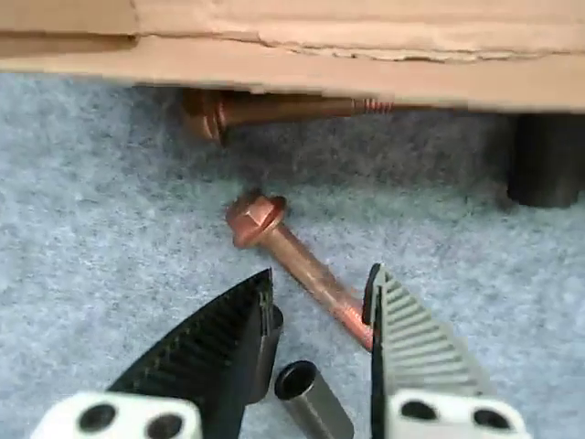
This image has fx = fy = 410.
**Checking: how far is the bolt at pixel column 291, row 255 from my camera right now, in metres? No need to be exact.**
0.13

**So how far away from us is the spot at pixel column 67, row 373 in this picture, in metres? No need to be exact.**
0.16

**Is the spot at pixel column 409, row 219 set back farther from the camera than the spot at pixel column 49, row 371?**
Nope

